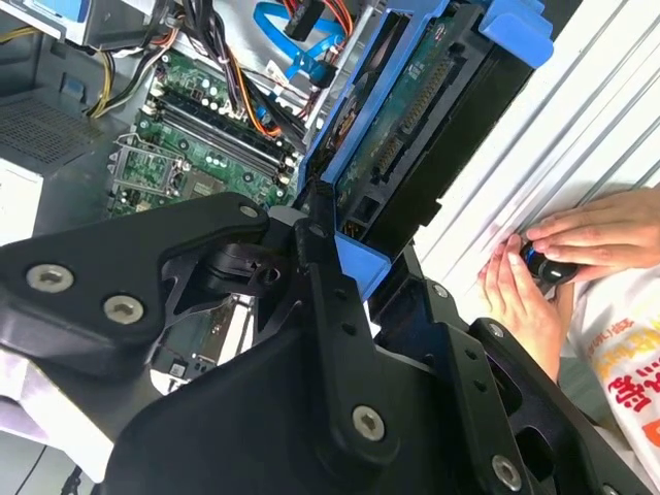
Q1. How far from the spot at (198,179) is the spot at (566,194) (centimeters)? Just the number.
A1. 42.2

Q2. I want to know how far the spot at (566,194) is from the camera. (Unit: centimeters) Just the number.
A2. 47.3

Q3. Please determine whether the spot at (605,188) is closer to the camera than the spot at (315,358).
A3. No

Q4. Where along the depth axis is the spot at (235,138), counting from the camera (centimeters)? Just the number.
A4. 41.2

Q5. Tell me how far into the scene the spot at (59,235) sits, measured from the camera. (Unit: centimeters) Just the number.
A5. 7.2

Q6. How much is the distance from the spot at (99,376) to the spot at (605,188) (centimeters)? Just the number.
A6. 54.8

